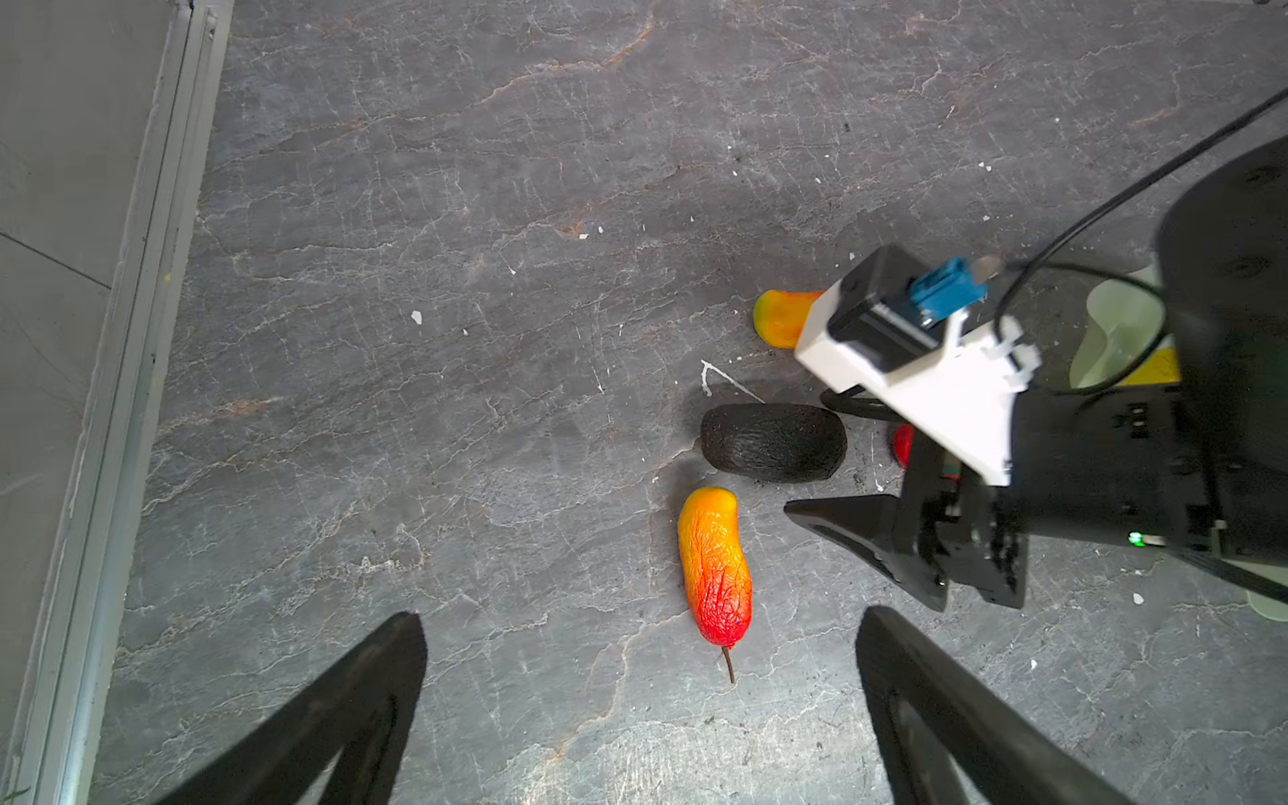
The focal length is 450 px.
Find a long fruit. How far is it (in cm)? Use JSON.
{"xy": [718, 577], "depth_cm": 25.0}
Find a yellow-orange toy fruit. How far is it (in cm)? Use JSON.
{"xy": [780, 314], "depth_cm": 29.5}
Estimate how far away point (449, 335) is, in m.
0.30
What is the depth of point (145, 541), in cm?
25.7
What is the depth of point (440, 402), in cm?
29.3
